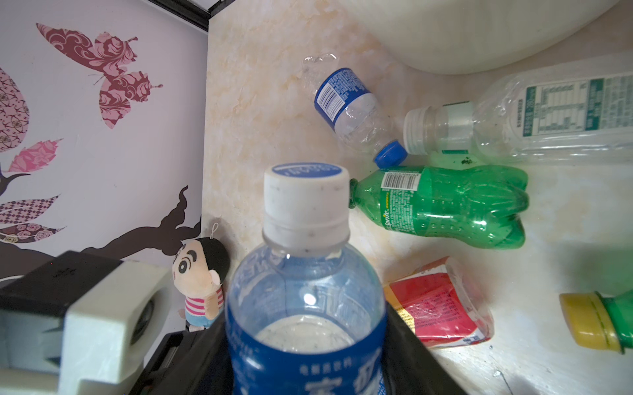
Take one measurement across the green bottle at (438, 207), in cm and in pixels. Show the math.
Actual span ~ 5.3 cm
Endpoints: (438, 168), (438, 236)
Apparent span = 236 - 168 = 68 px
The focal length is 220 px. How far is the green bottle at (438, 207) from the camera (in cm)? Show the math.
Distance from the camera = focal length * actual span / apparent span = 220 * 5.3 / 68 = 17.1 cm
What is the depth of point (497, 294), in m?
0.197
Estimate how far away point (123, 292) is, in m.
0.084
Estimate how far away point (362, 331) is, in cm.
6.9
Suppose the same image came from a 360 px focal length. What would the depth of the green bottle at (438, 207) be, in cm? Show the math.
Distance from the camera = focal length * actual span / apparent span = 360 * 5.3 / 68 = 28.1 cm
